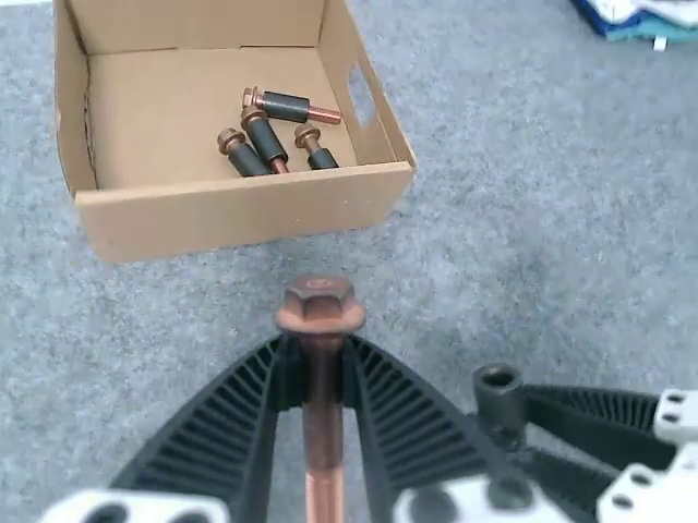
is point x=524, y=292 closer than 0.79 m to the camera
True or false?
true
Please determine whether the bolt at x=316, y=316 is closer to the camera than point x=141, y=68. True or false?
true
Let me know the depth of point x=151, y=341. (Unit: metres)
about 0.28 m
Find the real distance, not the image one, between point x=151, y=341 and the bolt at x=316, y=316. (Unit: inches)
about 8 in
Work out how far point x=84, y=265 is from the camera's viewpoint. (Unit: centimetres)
about 30 cm
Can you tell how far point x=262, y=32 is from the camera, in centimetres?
about 40 cm
